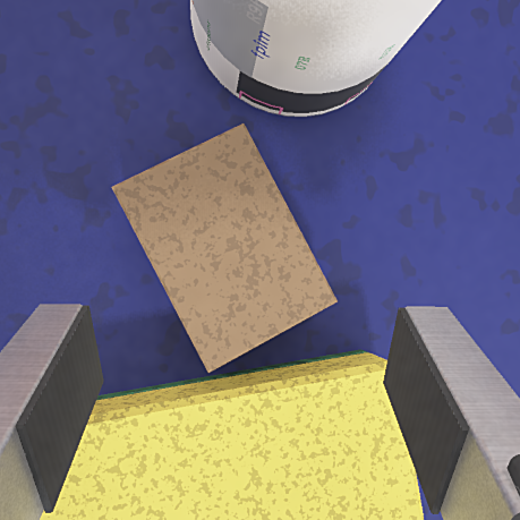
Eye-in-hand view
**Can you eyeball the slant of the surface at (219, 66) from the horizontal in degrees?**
90

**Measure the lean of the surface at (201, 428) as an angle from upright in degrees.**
90

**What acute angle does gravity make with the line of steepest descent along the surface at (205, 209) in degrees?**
90

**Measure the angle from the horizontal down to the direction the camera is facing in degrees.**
82

